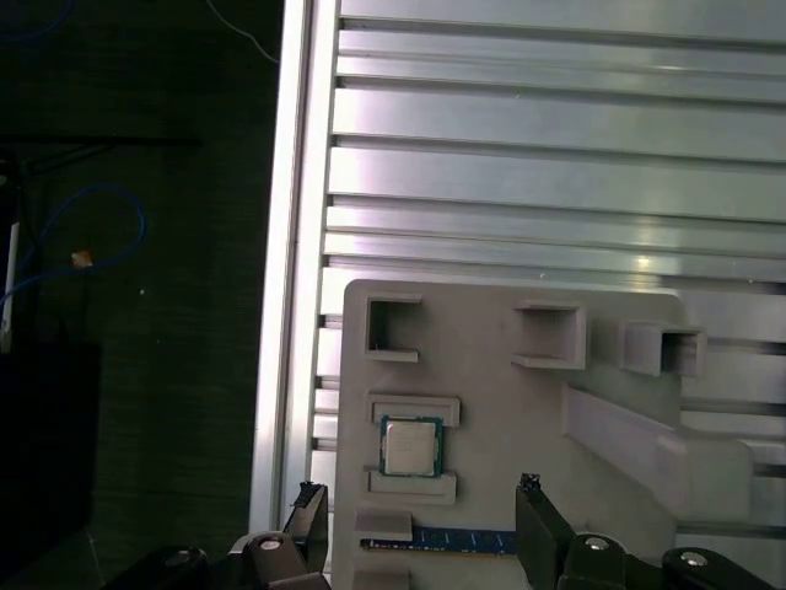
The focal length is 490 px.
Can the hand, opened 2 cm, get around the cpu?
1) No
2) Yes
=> 1)
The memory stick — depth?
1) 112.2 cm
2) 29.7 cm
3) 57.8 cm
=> 2)
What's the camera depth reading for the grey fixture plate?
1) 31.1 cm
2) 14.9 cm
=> 1)
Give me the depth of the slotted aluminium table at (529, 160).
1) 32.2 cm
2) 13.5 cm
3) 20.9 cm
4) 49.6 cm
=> 1)
